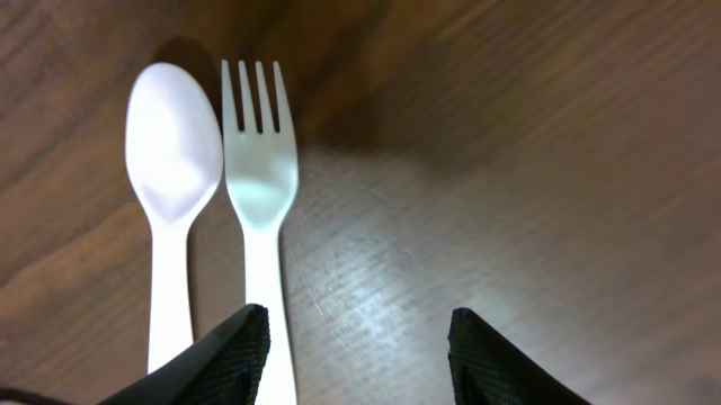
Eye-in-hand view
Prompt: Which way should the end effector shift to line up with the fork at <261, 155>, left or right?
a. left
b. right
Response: a

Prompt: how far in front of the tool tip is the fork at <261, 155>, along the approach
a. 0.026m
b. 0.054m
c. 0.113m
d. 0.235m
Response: b

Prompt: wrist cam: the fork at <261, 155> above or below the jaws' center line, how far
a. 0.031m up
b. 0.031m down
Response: a

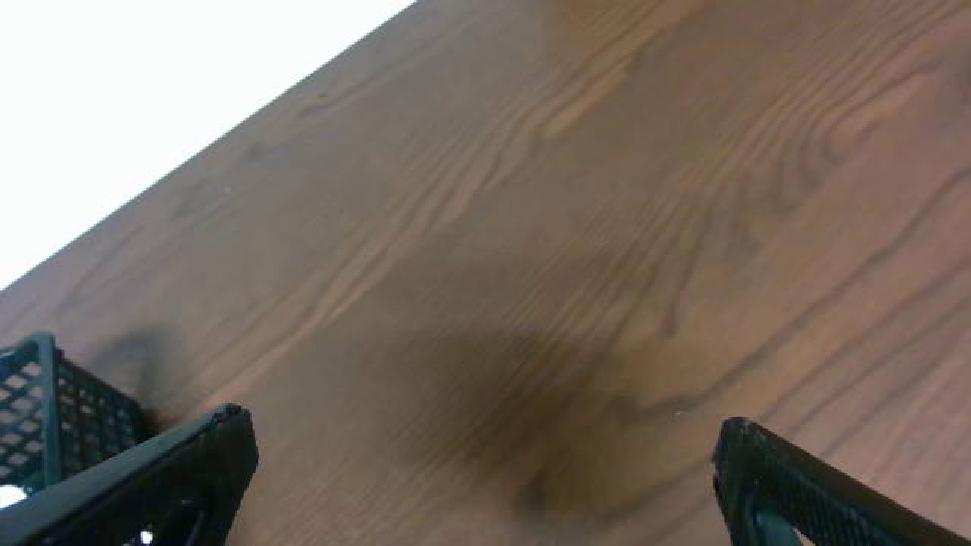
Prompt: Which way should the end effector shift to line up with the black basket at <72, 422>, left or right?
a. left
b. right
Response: a

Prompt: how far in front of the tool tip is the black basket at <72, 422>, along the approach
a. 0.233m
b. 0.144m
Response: b

